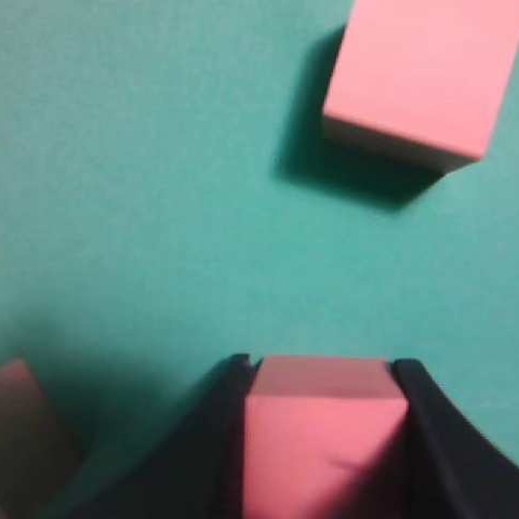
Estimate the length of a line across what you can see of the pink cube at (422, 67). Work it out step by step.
True size ≈ 3.0 cm
Edges: (341, 44), (504, 91)
Apparent size = √((504 − 341)² + (91 − 44)²) = 170 px
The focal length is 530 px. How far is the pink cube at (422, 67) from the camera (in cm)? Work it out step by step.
Distance from the camera = focal length × true size / apparent size = 530 × 3.0 / 170 = 9.4 cm
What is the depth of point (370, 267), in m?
0.125
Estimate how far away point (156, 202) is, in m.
0.124
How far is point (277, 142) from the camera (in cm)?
12.3
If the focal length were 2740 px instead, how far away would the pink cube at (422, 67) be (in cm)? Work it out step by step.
Distance from the camera = focal length × true size / apparent size = 2740 × 3.0 / 170 = 48.4 cm
